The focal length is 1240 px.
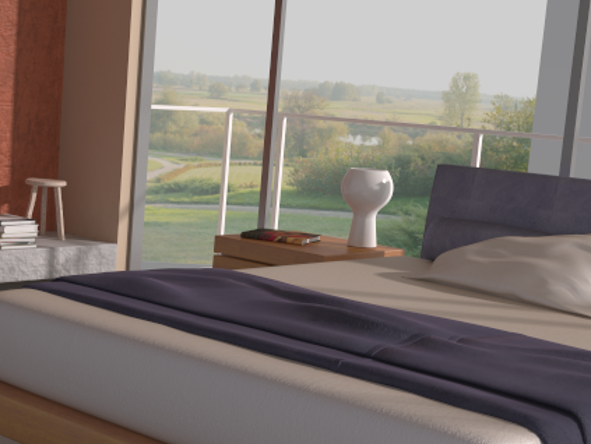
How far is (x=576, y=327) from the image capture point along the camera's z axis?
154 inches

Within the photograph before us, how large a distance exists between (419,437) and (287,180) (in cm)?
2195

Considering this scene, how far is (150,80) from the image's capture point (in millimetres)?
7170

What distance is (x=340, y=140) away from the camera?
80.8ft

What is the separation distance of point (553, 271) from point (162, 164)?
20.1 meters

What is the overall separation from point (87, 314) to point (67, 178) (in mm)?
4100

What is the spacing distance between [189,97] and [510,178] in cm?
1921

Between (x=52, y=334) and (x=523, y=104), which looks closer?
(x=52, y=334)

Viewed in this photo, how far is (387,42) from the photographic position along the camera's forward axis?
2457cm

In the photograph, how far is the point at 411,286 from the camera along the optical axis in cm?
446

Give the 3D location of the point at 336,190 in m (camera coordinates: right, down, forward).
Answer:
(0.78, -0.61, 24.75)

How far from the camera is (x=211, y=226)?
24.4 m

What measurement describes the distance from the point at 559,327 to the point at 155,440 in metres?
1.37

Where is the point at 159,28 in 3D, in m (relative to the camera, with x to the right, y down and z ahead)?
(-2.59, -3.70, 23.76)

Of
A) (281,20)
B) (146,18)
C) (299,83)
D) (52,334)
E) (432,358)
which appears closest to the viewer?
(432,358)

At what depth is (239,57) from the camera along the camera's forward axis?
24.1 meters

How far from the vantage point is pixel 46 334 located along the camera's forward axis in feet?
11.2

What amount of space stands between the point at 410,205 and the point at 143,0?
59.9 feet

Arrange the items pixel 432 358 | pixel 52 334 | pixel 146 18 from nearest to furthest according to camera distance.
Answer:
pixel 432 358 → pixel 52 334 → pixel 146 18

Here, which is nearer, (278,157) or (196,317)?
(196,317)

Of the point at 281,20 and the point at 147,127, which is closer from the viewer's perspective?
the point at 281,20

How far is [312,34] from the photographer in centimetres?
2429

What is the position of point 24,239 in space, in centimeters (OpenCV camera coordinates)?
(-148, 9, 669)
